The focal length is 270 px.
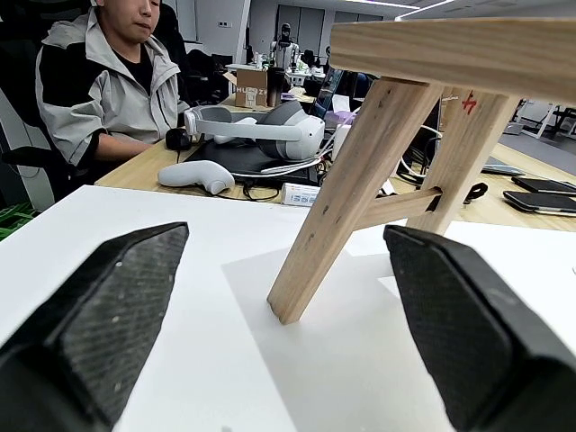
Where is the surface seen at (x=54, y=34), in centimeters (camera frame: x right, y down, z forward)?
(-63.8, -51.9, 73.2)

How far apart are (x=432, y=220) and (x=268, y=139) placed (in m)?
0.37

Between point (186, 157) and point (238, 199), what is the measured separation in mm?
225

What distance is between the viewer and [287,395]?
0.20 meters

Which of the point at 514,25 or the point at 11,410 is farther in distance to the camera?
the point at 514,25

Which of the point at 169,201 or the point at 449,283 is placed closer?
the point at 449,283

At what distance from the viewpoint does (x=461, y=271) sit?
61 mm

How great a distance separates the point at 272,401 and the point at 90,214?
0.34 meters

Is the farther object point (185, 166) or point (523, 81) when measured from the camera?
point (185, 166)

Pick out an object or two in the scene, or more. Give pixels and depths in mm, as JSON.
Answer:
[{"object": "stool leg", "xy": [347, 193], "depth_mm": 181}]

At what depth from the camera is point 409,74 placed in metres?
0.13

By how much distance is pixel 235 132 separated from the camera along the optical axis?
1.721 ft

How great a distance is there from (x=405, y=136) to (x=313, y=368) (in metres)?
0.18

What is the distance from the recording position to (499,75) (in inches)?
3.69

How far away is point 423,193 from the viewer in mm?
230

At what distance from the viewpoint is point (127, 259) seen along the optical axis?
0.211ft

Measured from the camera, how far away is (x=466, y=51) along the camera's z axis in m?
0.10

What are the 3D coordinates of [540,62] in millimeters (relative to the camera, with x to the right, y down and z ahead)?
(79, -50, 84)
